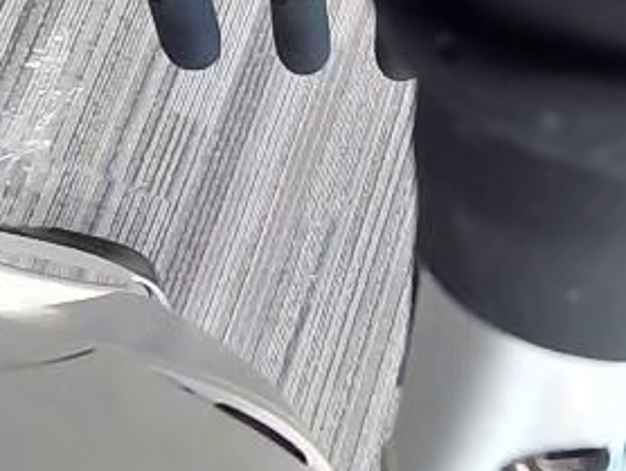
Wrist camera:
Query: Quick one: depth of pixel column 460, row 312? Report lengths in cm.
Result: 6.2
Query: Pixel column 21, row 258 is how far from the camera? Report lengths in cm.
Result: 55.8
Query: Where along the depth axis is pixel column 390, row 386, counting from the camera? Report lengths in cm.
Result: 71.7
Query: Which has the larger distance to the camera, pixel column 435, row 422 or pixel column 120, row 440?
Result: pixel column 120, row 440
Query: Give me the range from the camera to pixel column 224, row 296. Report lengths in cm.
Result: 63.8
